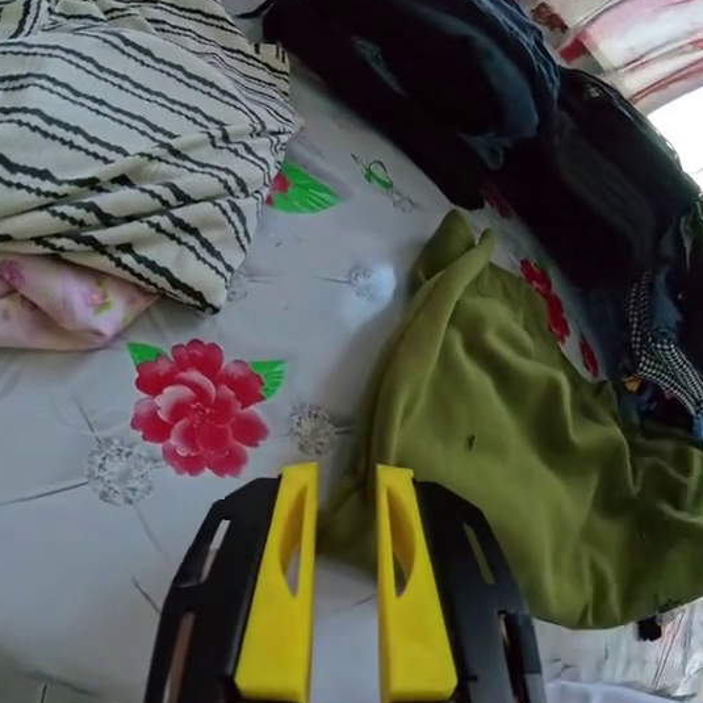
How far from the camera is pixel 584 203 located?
1.709 feet

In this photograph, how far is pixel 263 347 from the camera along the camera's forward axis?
0.242 m

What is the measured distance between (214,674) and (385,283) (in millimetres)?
318

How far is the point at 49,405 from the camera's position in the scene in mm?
154

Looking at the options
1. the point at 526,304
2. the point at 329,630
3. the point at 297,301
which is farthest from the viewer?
the point at 526,304

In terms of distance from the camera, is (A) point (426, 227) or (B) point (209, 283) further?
(A) point (426, 227)

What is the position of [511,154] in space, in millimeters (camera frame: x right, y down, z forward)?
(247, -333, 545)

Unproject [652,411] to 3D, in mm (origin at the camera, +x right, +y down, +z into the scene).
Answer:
(655, 82, 649)

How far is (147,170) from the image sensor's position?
17.3 centimetres

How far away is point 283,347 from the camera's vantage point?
0.251 meters

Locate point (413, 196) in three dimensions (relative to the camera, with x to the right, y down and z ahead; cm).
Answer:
(7.0, -18.5, 42.8)

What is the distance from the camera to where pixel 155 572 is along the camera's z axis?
144 mm

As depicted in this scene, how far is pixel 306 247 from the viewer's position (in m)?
0.298

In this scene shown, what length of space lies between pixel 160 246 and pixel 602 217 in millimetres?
626

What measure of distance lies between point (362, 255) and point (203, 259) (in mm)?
158

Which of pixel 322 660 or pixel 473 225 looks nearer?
pixel 322 660

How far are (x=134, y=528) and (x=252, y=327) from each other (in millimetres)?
143

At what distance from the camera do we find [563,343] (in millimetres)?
551

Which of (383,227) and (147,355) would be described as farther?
(383,227)

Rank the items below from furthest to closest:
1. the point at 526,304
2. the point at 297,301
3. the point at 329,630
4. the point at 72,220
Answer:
the point at 526,304, the point at 297,301, the point at 329,630, the point at 72,220

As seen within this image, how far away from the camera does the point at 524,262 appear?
0.564 metres

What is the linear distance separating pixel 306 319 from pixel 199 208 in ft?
0.357

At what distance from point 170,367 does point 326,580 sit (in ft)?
0.520
